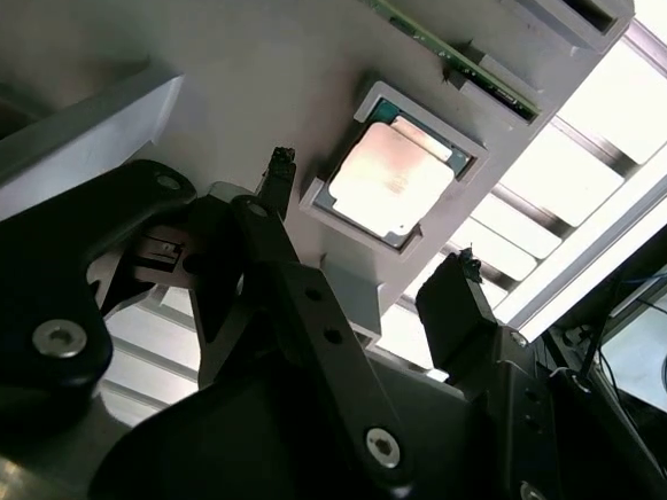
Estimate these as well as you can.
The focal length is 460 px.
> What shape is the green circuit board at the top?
long and thin
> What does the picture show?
A black robot gripper is reaching toward a grey fixture holding a processor-like chip and a thin green circuit board, with bright panels behind.
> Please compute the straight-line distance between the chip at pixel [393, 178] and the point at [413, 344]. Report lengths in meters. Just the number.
0.121
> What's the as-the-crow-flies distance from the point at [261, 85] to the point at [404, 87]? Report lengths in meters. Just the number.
0.060
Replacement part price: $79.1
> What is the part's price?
$79.1
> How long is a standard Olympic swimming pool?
50 metres
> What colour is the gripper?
black
